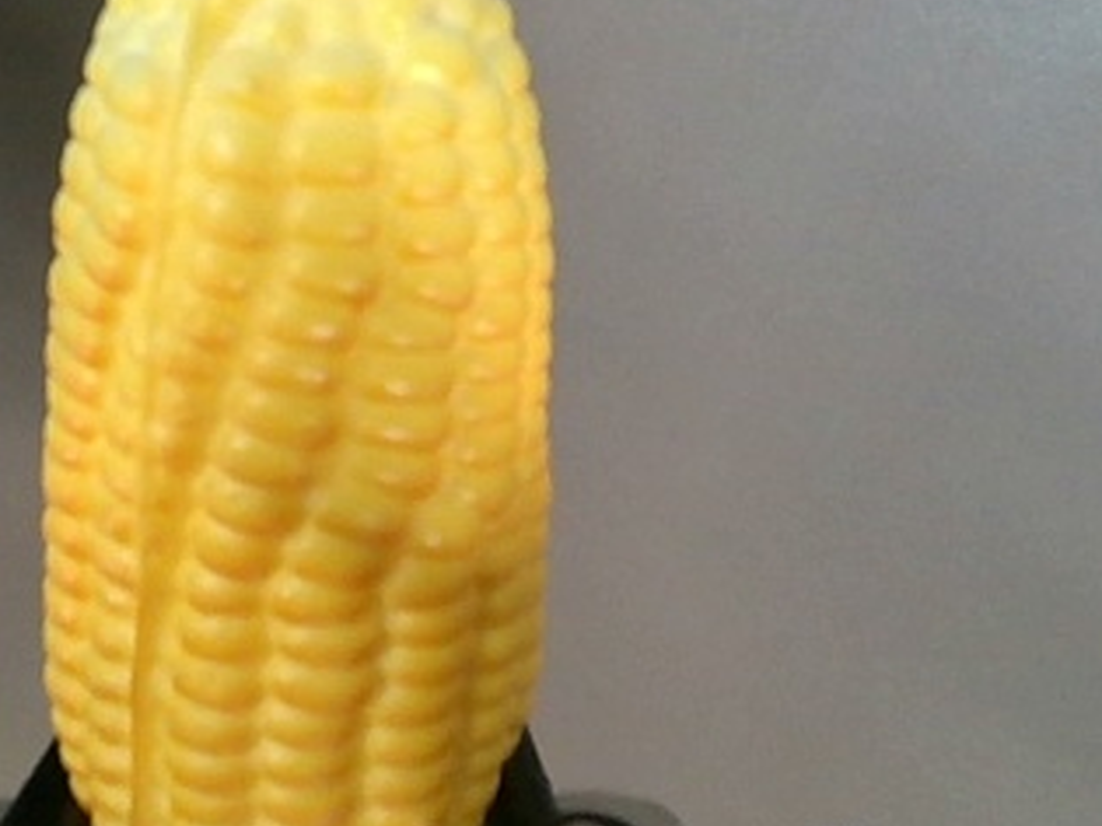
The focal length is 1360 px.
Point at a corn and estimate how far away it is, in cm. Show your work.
Position in the image: (295, 442)
Endpoints: (52, 316), (549, 323)
Size in pixels = sqrt((549 - 52)**2 + (323 - 316)**2) = 497 px
Real size ~ 4.0 cm
Depth = focal length * real size / size in pixels = 1360 * 4.0 / 497 = 10.9 cm
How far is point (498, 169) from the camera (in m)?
0.100
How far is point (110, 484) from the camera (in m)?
0.108
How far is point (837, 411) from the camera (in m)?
0.395
